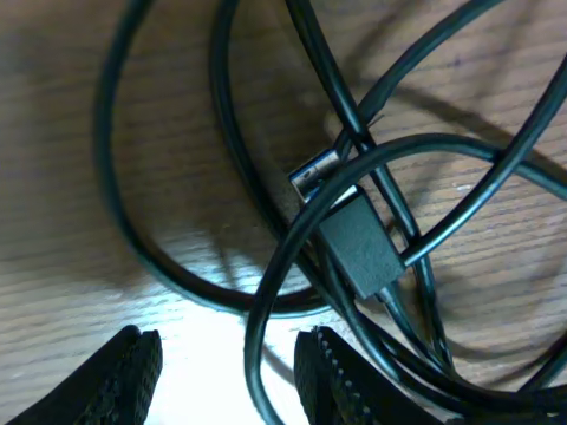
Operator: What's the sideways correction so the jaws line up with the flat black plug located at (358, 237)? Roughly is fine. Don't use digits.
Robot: Three centimetres to the right
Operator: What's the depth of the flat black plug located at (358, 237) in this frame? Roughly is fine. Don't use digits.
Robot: Nine centimetres
